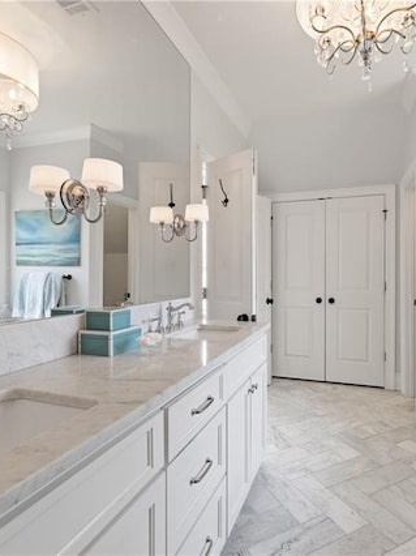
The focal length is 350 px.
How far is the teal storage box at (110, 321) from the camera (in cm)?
142.0
